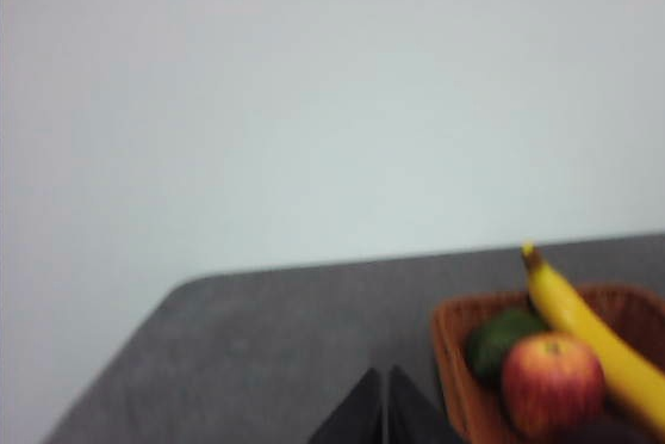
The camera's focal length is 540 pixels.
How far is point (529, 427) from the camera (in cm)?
36.7
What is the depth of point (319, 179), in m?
0.715
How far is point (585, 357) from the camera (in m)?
0.364
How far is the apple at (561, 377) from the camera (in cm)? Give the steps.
True size ≈ 6.9 cm
Edges: (503, 399), (600, 363)
Apparent size = √((600 - 503)² + (399 - 363)²) = 103 px
Depth = focal length × true size / apparent size = 540 × 6.9 / 103 = 36.2 cm
